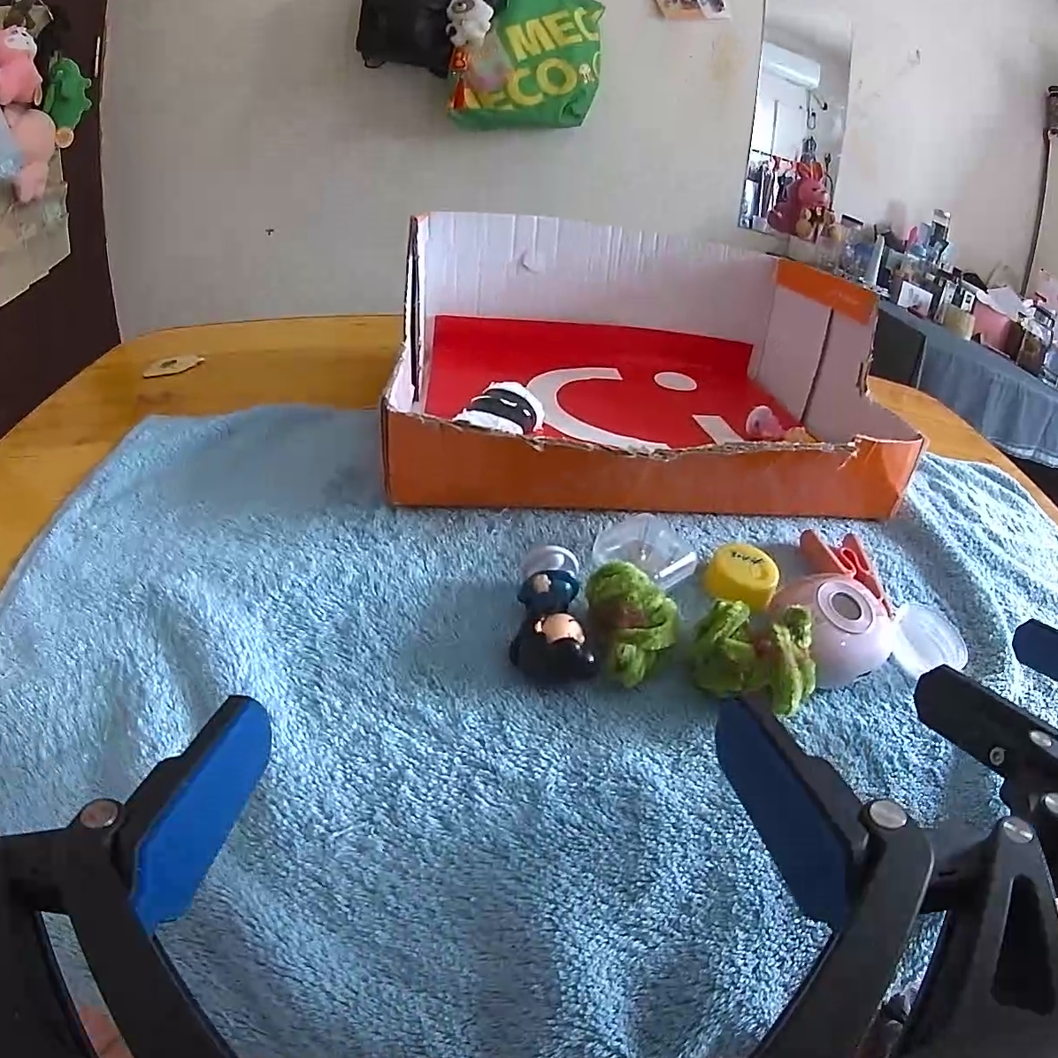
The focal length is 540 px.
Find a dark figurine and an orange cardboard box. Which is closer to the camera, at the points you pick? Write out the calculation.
Dark figurine: pixel (547, 650), depth: about 16.8 cm
Orange cardboard box: pixel (625, 331), depth: about 38.3 cm
Compare the depths: 16.8 < 38.3
Answer: dark figurine
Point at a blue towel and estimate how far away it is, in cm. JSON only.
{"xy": [469, 870], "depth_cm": 12.1}
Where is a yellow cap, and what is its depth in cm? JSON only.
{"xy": [739, 571], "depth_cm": 19.6}
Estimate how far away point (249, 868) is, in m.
0.113
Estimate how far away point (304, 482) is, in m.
0.237
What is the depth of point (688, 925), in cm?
10.6
